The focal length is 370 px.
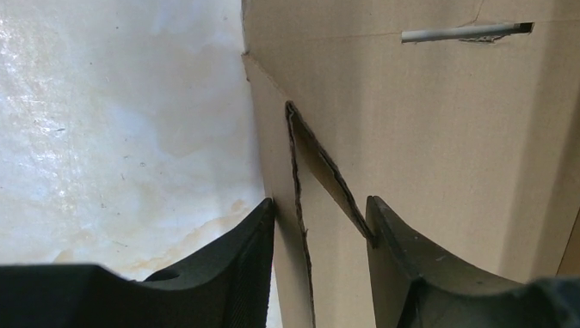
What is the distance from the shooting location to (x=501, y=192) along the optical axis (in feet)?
0.64

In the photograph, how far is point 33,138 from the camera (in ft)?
0.45

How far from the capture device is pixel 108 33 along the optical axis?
0.413ft

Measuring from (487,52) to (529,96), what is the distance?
37 millimetres

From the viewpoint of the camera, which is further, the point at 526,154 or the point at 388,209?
the point at 526,154

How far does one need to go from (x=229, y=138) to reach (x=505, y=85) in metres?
0.13

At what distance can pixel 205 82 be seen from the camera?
0.456 ft

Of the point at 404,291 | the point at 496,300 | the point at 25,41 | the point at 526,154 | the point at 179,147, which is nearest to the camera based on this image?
the point at 496,300

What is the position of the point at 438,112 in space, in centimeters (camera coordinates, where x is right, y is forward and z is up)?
(6.8, 16.5, 2.4)

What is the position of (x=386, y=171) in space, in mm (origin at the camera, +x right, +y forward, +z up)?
(46, 173, -3)

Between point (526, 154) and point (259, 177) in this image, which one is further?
point (526, 154)

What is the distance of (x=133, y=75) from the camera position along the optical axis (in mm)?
133

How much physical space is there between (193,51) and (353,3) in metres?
0.06

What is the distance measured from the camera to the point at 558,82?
0.562ft

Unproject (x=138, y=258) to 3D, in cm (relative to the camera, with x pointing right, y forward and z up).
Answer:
(-6.4, 16.6, -4.0)

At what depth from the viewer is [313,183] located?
16.8 cm

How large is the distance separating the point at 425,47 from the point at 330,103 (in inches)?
1.84

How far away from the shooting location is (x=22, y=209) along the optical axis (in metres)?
0.15

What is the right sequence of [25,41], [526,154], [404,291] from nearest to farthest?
[404,291] → [25,41] → [526,154]

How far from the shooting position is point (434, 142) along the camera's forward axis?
0.17 meters

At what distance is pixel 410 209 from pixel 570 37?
0.11 m

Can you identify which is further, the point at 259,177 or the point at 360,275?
the point at 360,275

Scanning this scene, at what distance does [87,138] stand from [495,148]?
182mm
